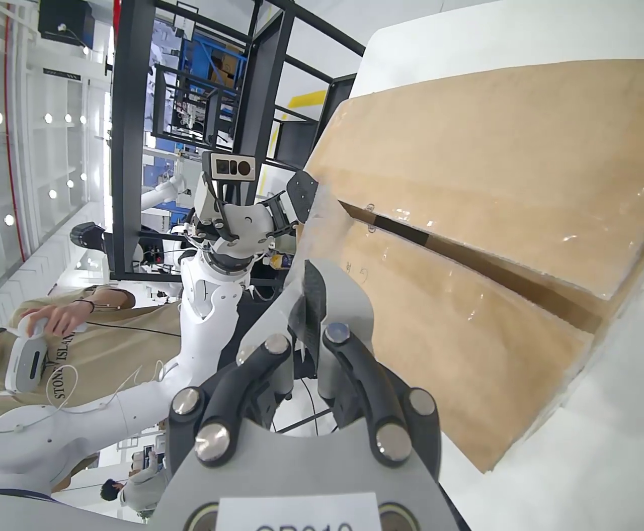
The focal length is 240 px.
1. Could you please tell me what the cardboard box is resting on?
A white surface
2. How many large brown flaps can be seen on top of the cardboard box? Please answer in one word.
Two
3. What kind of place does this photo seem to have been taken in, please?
An indoor lab or workshop
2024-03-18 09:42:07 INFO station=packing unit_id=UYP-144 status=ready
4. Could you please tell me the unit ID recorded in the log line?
UYP-144
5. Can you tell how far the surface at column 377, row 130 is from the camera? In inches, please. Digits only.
9.1
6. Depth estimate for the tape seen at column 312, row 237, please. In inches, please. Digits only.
11.1
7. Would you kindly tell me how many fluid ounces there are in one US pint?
There are 16 US fluid ounces in one US pint.
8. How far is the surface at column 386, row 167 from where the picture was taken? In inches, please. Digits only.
8.2
